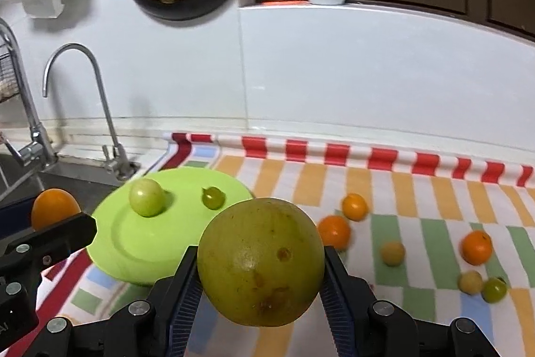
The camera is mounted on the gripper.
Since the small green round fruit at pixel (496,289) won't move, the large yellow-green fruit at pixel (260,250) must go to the right in the image to meet it.
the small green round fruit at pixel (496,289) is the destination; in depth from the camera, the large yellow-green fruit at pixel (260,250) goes farther
